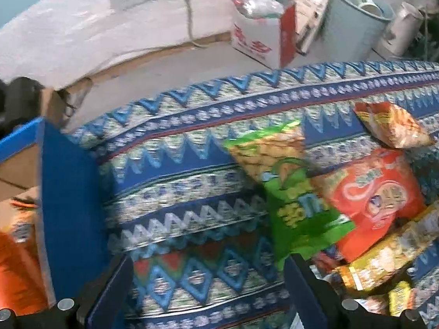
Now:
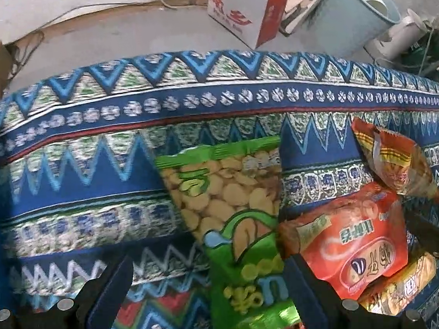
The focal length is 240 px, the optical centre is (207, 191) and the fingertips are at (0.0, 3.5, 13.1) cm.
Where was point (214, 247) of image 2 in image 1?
[267, 180]
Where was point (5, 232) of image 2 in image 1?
[109, 207]
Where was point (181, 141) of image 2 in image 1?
[237, 132]
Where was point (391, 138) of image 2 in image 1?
[379, 106]
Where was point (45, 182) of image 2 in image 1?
[147, 164]
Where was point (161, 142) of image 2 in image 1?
[224, 134]
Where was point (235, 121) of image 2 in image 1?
[269, 116]
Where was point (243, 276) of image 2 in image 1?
[288, 196]
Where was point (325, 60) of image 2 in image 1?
[324, 66]
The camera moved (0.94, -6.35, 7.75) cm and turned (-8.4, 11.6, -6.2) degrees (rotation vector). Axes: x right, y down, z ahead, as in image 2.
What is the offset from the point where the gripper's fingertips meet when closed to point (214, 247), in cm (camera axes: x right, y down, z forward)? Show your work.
In image 1: (267, 180)
Lens distortion: small
Corrected for the turn = (267, 180) rotated by (8.4, -11.6, 6.2) degrees = (220, 149)
Shift in y = 149 - 247 = -98 px
Pixels from centre = 149 - 191 = -42 px
Depth = (focal length * move down - pixels from centre * move ahead) / shift = (240 * (-6.35) - (-42) * 7.75) / (-98) = (-1524 - (-325.5)) / (-98) = -1198.5 / (-98) = 12.2 cm
Right of the camera = (x - centre x) * depth / focal length = (214 - 207) * 12.2 / 240 = 0.4 cm
Down from the camera = (y - centre y) * depth / focal length = (247 - 191) * 12.2 / 240 = 2.8 cm
Offset = (right, down, depth) - fingertips = (0.4, 2.8, 12.2) - (0.0, 3.5, 13.1) = (0.4, -0.7, -0.9) cm
Between the fingers? yes
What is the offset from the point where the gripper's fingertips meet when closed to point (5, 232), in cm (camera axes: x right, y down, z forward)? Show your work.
In image 1: (109, 207)
Lens distortion: too large to triangulate
Estimated depth ~ 13.9 cm
Right of the camera ~ -16.1 cm
Down from the camera ~ 3.3 cm
Offset = (right, down, depth) - fingertips = (-16.1, 3.3, 13.9) - (0.0, 3.5, 13.1) = (-16.1, -0.2, 0.8) cm
Between the fingers? no
